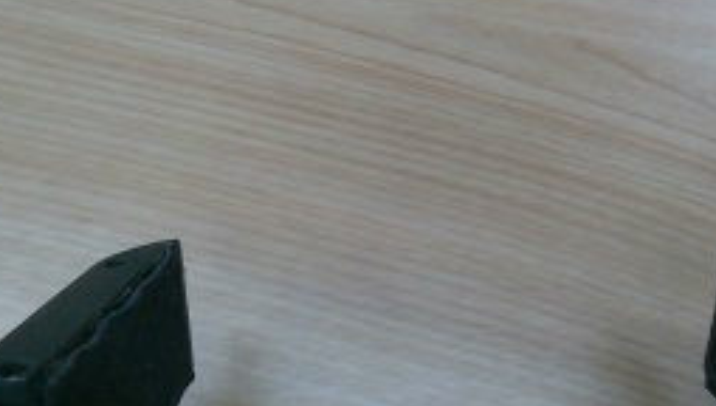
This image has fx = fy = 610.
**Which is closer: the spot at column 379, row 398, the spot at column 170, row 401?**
The spot at column 170, row 401.

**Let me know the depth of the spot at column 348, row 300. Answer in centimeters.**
About 11.5 cm.

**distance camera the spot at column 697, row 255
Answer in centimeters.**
About 11.6 cm.

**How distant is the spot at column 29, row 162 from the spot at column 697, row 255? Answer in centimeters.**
About 13.8 cm.

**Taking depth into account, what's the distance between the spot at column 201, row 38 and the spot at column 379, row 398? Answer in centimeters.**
About 9.4 cm.

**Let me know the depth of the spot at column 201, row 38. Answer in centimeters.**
About 14.9 cm.

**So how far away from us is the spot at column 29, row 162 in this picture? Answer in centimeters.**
About 13.4 cm.

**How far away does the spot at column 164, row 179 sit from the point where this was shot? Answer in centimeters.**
About 13.0 cm.

